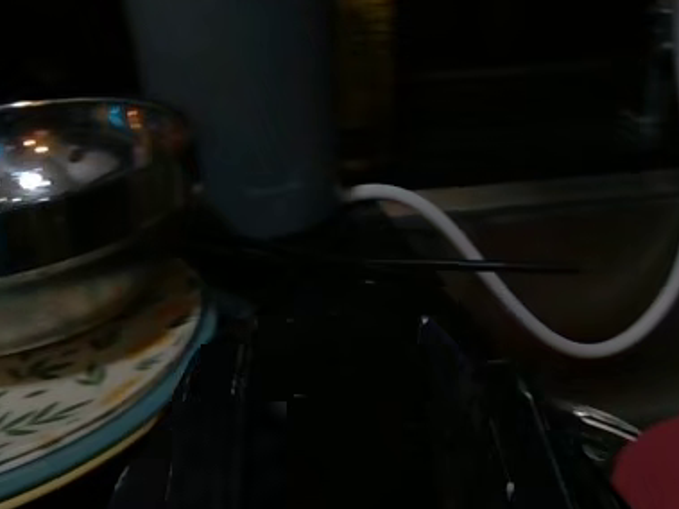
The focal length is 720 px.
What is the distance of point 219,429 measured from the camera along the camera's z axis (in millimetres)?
78

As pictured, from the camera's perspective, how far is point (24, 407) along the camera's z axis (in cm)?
24.2

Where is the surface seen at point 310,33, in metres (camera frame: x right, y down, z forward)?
(-0.016, -0.120, 0.384)

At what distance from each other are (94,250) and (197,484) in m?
0.191

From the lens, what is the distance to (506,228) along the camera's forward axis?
537 millimetres

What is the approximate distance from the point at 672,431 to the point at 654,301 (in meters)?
0.105

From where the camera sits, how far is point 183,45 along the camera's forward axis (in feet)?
1.210

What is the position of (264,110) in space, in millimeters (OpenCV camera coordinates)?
(-42, -79, 386)

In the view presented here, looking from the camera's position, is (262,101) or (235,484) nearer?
(235,484)

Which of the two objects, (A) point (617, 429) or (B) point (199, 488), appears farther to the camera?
(A) point (617, 429)

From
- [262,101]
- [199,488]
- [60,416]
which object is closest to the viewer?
[199,488]

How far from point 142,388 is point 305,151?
20.0cm

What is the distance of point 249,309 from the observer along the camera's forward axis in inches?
13.21

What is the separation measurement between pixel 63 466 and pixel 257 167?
0.222 meters

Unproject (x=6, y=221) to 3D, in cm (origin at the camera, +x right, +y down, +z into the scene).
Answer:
(-10.8, -1.1, 22.1)

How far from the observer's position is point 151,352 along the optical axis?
266mm

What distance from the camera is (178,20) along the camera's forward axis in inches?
14.29

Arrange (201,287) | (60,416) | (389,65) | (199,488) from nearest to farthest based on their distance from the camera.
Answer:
(199,488)
(60,416)
(201,287)
(389,65)

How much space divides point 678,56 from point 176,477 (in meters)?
0.555

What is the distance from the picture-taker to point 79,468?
0.214m

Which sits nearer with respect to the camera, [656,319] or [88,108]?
[88,108]

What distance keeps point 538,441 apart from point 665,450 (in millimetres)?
512

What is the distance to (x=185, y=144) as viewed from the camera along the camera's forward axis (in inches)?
11.15
